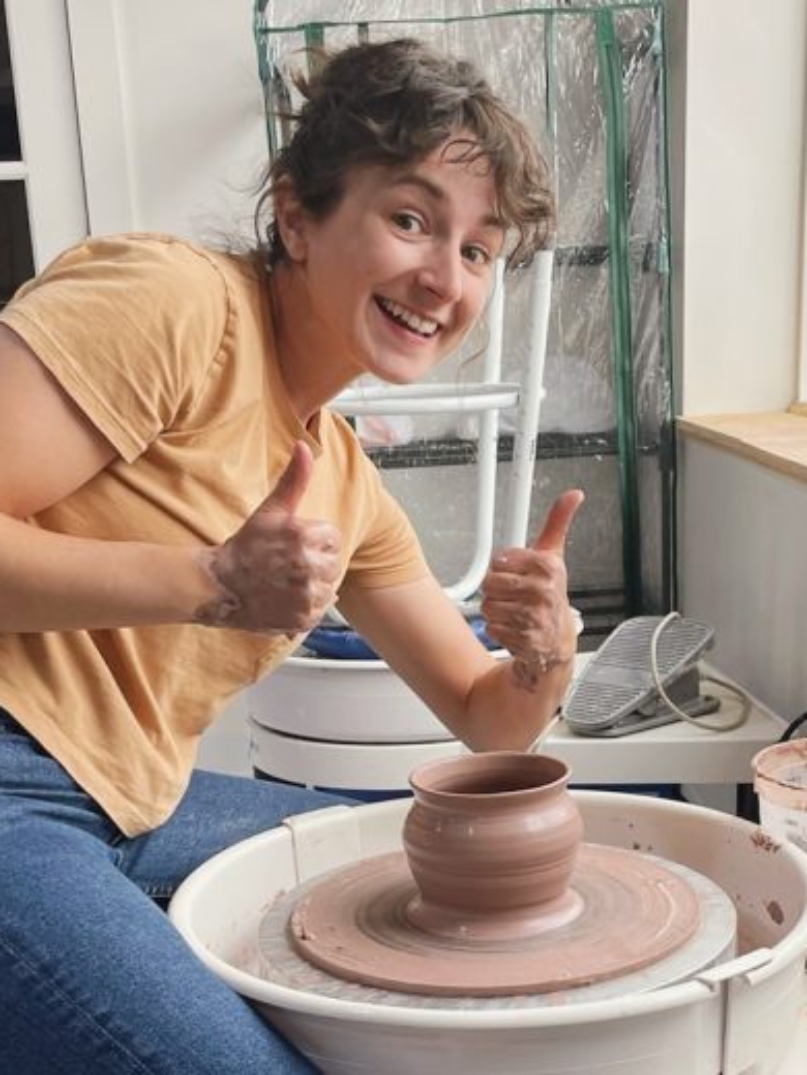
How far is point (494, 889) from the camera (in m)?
0.854
